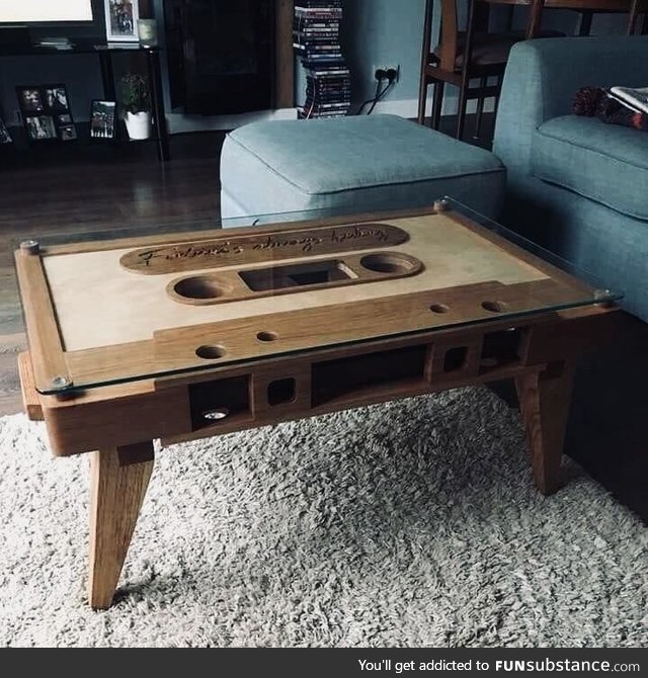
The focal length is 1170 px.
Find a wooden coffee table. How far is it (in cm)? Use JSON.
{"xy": [287, 337], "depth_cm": 204.9}
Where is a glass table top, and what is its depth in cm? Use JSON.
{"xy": [273, 289], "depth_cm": 224.3}
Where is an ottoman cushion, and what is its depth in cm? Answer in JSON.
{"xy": [352, 166], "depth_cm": 303.5}
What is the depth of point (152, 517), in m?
2.398
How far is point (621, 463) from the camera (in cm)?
263.2
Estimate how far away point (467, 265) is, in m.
2.385
